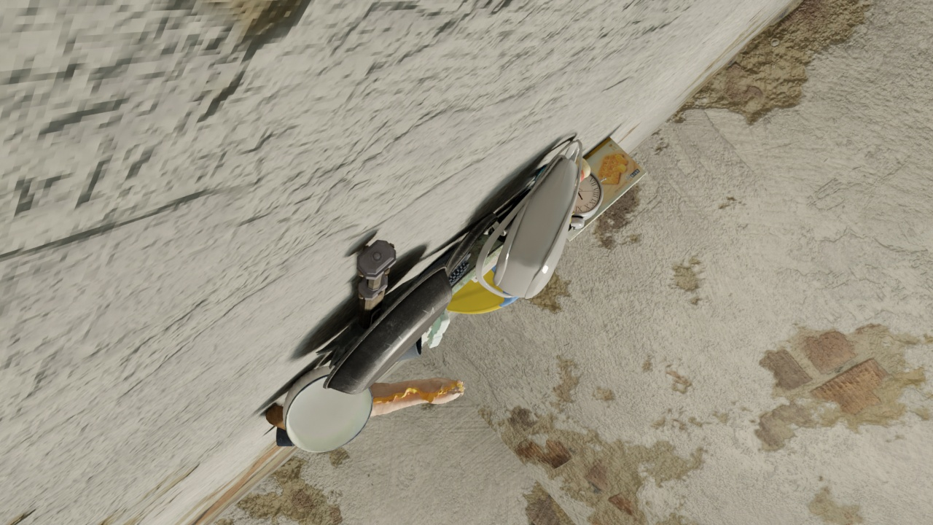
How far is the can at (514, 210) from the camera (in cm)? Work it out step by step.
Opposite edges: (527, 189), (496, 237)
Physical span across the view ≈ 8.5 cm
Span in pixels = √((527 - 496)² + (237 - 189)²) = 57 px
Focal length ≈ 670 px
Distance from the camera = focal length × physical span / span in pixels = 670 × 8.5 / 57 = 99.9 cm
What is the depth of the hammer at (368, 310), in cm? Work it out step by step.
Opposite edges: (391, 243), (322, 364)
Physical span across the view ≈ 13.3 cm
Span in pixels = √((391 - 322)² + (364 - 243)²) = 139 px
Distance from the camera = focal length × physical span / span in pixels = 670 × 13.3 / 139 = 64.1 cm
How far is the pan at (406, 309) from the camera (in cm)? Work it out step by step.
Opposite edges: (326, 387), (496, 217)
Physical span across the view ≈ 28.6 cm
Span in pixels = √((496 - 326)² + (387 - 217)²) = 240 px
Distance from the camera = focal length × physical span / span in pixels = 670 × 28.6 / 240 = 79.8 cm
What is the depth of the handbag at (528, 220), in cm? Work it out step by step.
Opposite edges: (581, 143), (485, 287)
Physical span across the view ≈ 23.3 cm
Span in pixels = √((581 - 485)² + (287 - 143)²) = 173 px
Distance from the camera = focal length × physical span / span in pixels = 670 × 23.3 / 173 = 90.2 cm
